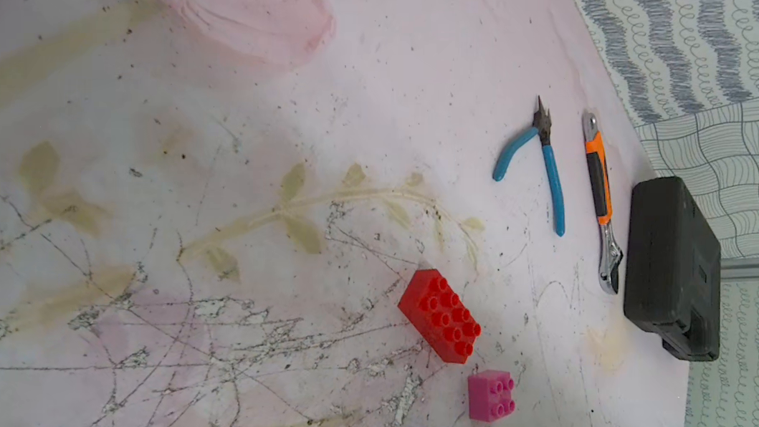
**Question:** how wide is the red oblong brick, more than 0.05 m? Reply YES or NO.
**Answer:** NO.

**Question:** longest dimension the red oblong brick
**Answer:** around 0.068 m

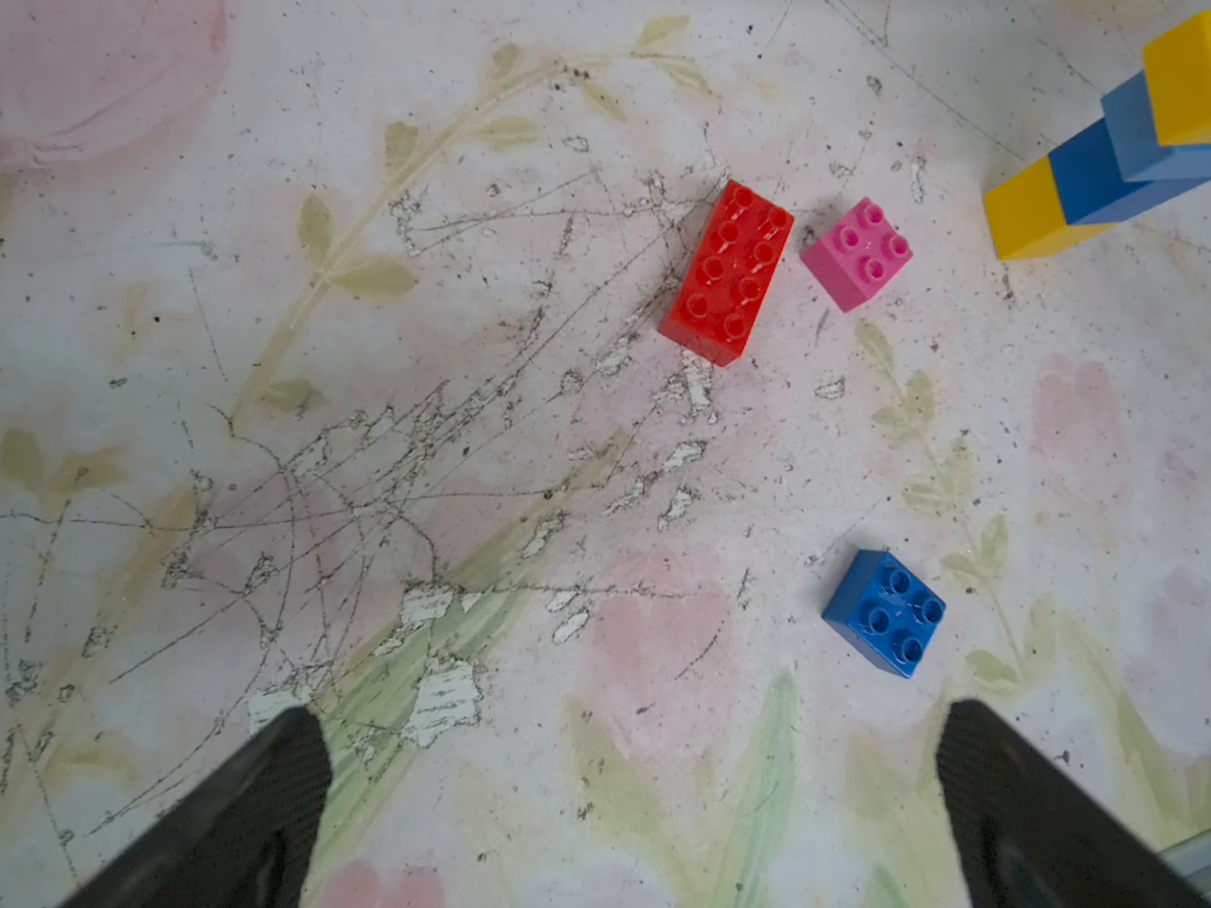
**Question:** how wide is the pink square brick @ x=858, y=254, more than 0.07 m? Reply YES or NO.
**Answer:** NO.

